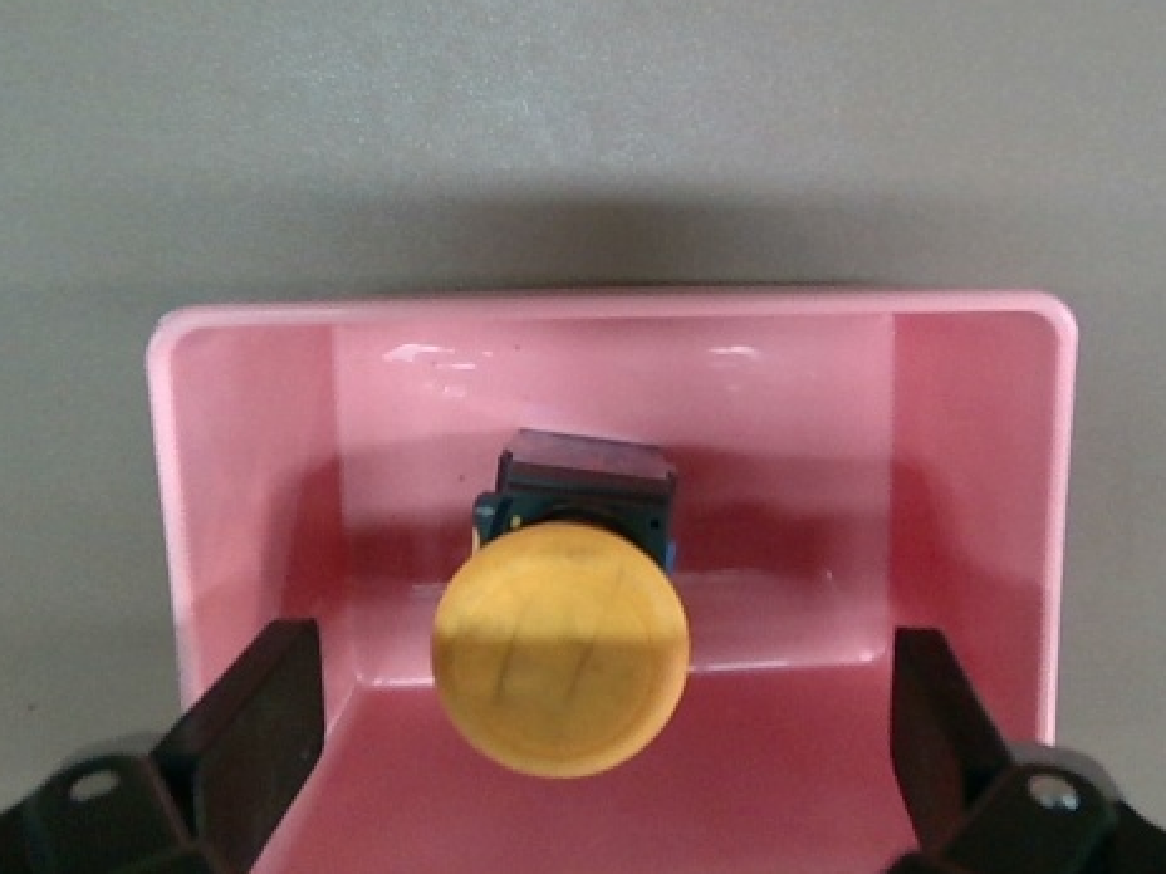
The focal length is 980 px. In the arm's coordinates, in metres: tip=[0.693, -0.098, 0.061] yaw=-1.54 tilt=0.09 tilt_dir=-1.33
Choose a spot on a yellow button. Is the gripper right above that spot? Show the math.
Yellow button: at (556, 651)
Where the gripper would land: (615, 651)
Offset right in the image ≈ -0.009 m
Offset up in the image ≈ 0.010 m
Image right, in the arm's axes = (cos(yaw), sin(yaw)) = (cos(-1.54), sin(-1.54)) = (0.031, -1.000)
Image up, in the arm's axes = (-sin(yaw), cos(yaw)) = (1.000, 0.031)
Move = offset right * image right + offset up * image up = -0.009 * (0.031, -1.000) + 0.010 * (1.000, 0.031) = (0.010, 0.009) m
Target = tip + move = (0.693, -0.098) + (0.010, 0.009) = (0.703, -0.089) m
Length of the move = sqrt(0.010^2 + 0.009^2) = 0.013 m
Lined up (within 0.02 m)? 0.013 < 0.02, so yes
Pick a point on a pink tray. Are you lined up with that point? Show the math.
Pink tray: at (973, 420)
Where the gripper would land: (615, 651)
Offset right in the image ≈ 0.070 m
Offset up in the image ≈ 0.033 m
Image right, in the arm's axes = (cos(yaw), sin(yaw)) = (cos(-1.54), sin(-1.54)) = (0.031, -1.000)
Image up, in the arm's axes = (-sin(yaw), cos(yaw)) = (1.000, 0.031)
Move = offset right * image right + offset up * image up = 0.070 * (0.031, -1.000) + 0.033 * (1.000, 0.031) = (0.035, -0.069) m
Target = tip + move = (0.693, -0.098) + (0.035, -0.069) = (0.728, -0.167) m
Length of the move = sqrt(0.035^2 + (-0.069)^2) = 0.077 m
Lined up (within 0.02 m)? 0.077 >= 0.02, so no
